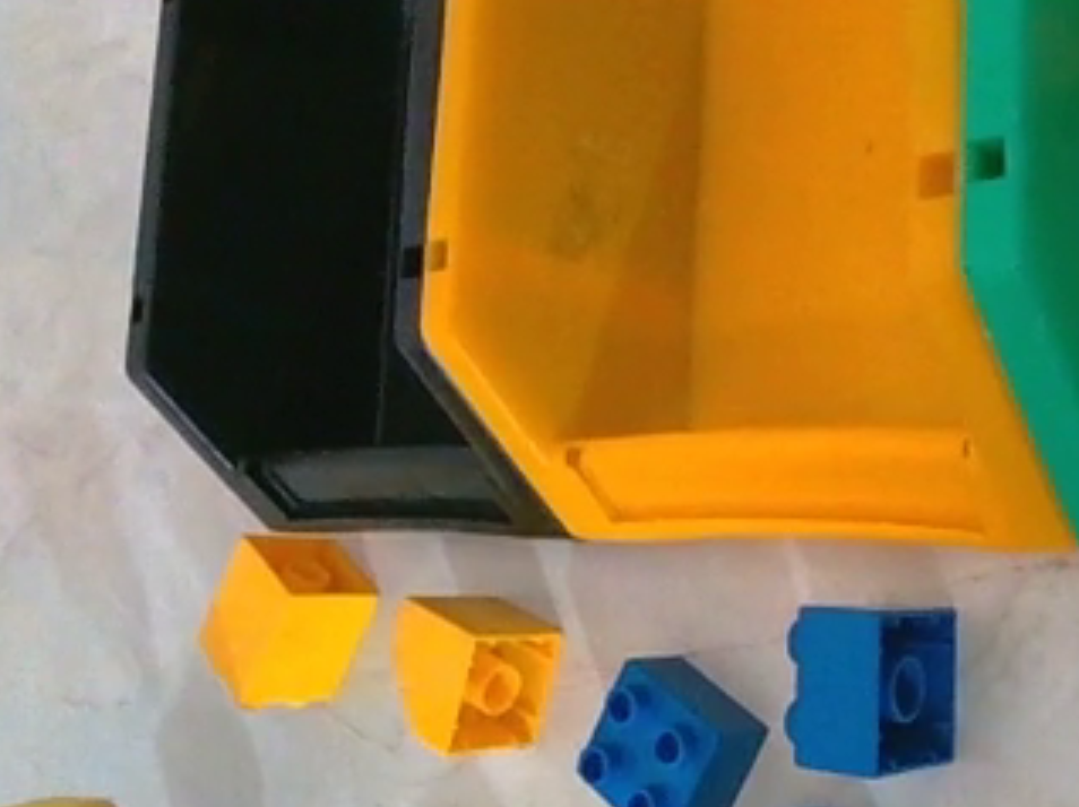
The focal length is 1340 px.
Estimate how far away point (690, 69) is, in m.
0.332
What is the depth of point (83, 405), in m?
0.523
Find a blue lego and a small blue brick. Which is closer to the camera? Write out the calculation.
Blue lego: pixel (873, 713), depth ≈ 25.3 cm
Small blue brick: pixel (670, 754), depth ≈ 29.6 cm
Compare the depths: 25.3 < 29.6
Closer to the camera: blue lego
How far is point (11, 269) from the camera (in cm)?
57.8
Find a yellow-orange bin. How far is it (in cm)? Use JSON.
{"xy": [697, 306], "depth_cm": 32.7}
